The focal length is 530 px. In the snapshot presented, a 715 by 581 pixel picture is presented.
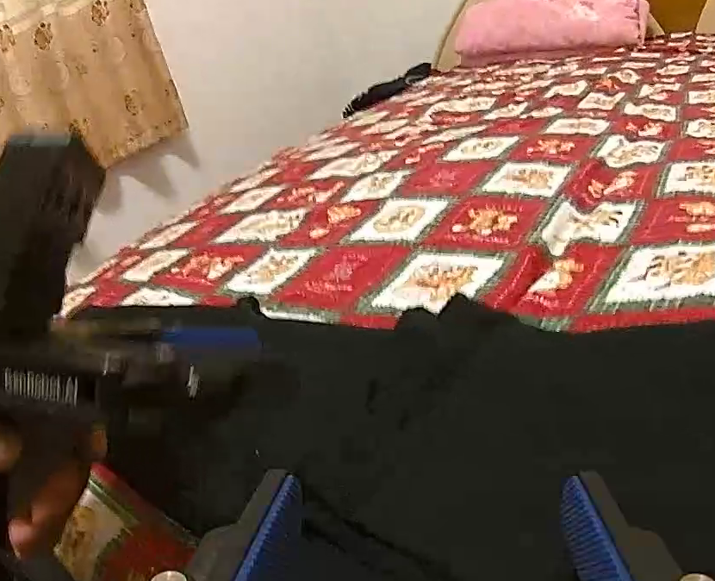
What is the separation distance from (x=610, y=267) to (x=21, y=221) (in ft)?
0.98

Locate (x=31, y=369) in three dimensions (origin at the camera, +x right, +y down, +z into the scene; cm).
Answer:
(-10.3, 2.2, 14.2)

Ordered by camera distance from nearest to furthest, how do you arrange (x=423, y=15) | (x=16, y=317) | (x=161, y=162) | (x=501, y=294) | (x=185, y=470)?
(x=16, y=317) < (x=185, y=470) < (x=501, y=294) < (x=161, y=162) < (x=423, y=15)

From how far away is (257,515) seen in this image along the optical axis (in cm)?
9.6

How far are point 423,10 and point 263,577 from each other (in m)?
2.22

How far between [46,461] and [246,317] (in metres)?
0.19

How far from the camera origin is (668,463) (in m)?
0.12

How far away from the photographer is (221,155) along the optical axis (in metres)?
1.87

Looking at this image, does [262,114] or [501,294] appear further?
[262,114]

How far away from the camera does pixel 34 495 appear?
0.18 metres

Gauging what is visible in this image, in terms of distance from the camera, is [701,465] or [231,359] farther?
[231,359]

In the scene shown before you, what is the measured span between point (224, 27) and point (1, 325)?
197.7 centimetres

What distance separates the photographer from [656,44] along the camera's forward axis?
1.21 meters

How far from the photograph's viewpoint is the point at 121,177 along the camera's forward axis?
158.5 cm

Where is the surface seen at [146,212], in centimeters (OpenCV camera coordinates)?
(-70.9, -26.9, 166.6)

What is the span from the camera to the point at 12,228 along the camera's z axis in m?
0.15

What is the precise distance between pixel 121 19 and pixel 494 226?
1574 millimetres

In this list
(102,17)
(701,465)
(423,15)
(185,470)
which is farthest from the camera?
(423,15)

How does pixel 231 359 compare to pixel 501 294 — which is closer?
pixel 231 359

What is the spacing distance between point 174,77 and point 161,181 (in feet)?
1.23

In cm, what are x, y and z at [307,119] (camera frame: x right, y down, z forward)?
(-22.1, -72.3, 215.8)

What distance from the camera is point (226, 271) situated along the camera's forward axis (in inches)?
20.82

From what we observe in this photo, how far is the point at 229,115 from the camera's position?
6.155ft
